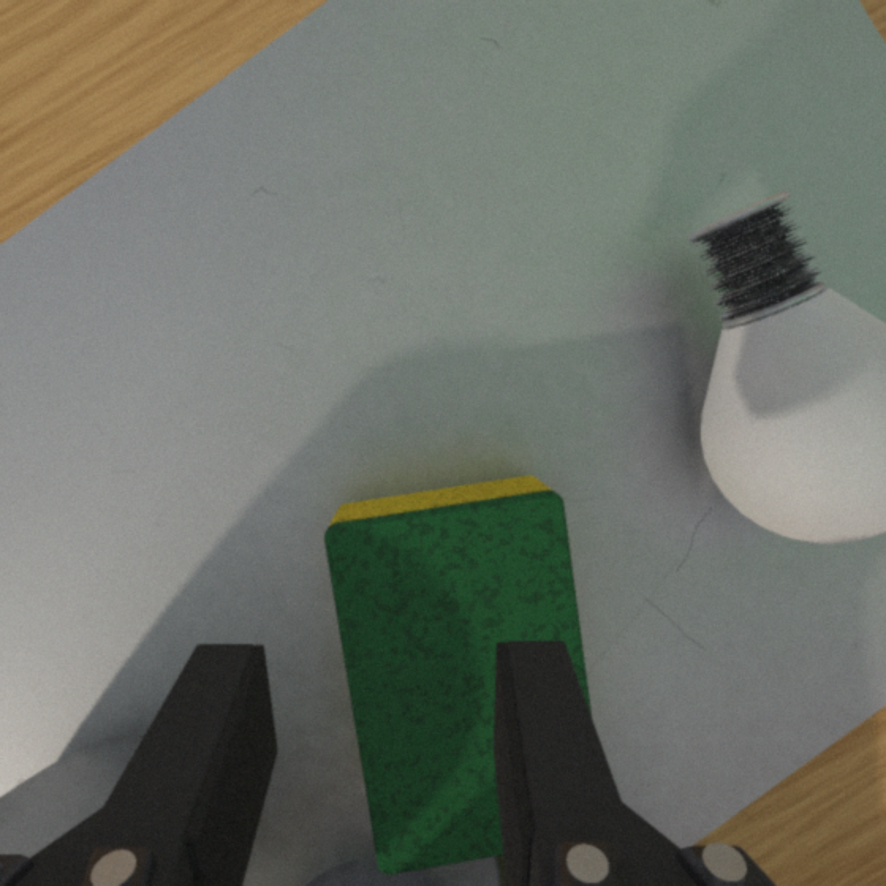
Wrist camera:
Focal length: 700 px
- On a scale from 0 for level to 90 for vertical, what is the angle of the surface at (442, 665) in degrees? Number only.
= 0
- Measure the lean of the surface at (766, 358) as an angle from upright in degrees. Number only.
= 37
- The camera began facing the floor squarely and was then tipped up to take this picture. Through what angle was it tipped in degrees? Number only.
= 6
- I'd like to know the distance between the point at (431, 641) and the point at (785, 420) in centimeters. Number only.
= 9.9
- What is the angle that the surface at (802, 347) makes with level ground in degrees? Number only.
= 37
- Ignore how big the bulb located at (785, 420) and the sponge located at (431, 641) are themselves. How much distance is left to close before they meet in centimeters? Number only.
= 4.1
